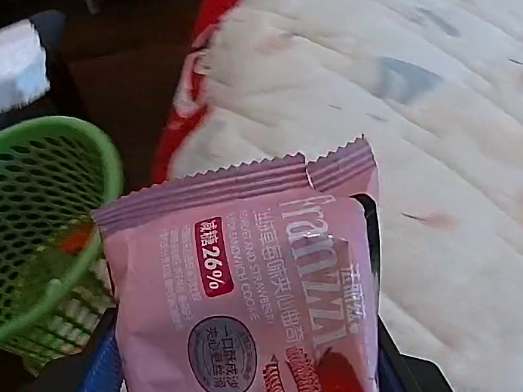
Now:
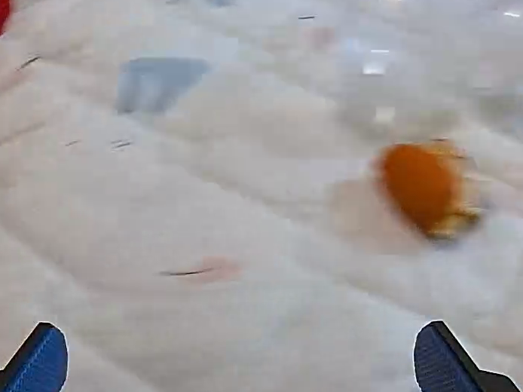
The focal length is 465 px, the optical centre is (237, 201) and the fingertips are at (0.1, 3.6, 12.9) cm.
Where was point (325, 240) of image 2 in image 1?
[513, 222]
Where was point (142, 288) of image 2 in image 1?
[385, 220]
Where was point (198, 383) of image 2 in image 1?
[415, 294]
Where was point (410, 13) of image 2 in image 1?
out of view
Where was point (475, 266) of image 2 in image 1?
out of view
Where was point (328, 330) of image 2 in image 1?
[508, 282]
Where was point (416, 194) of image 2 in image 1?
out of view
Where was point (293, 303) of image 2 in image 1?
[487, 257]
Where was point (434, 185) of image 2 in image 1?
out of view
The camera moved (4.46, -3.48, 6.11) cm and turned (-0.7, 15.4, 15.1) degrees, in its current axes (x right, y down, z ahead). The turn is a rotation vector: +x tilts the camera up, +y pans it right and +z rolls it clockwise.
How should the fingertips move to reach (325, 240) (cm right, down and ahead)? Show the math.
Same point in image 1: (513, 222)
Lens distortion: too large to triangulate
Estimated depth: about 16.9 cm
Right of the camera = (x - centre x) * depth / focal length = (325 - 237) * 16.9 / 465 = 3.2 cm
Down from the camera = (y - centre y) * depth / focal length = (240 - 201) * 16.9 / 465 = 1.4 cm
From the fingertips = (right, down, depth) - fingertips = (3.2, 1.4, 16.9) - (0.1, 3.6, 12.9) = (3.1, -2.2, 4.0) cm
Is that point where the fingertips would close? no
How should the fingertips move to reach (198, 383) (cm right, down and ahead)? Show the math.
Same point in image 1: (415, 294)
Lens distortion: significant, but it mostly cancels in the depth
Corrected for the turn = (415, 294) rotated by (0.7, -15.4, -15.1) degrees = (299, 252)
Parallax in y = 252 - 383 = -131 px
Pixels from centre = 252 - 201 = 51 px
Depth = (focal length * move down - pixels from centre * move ahead) / parallax = (465 * (-3.48) - 51 * 6.11) / (-131) = (-1618.2 - 311.61) / (-131) = -1929.81 / (-131) = 14.7 cm
Right of the camera: about -1.3 cm
Down from the camera: about 6.1 cm
From the fingertips = (right, down, depth) - fingertips = (-1.3, 6.1, 14.7) - (0.1, 3.6, 12.9) = (-1.4, 2.5, 1.8) cm
Is that point where the fingertips would close? no
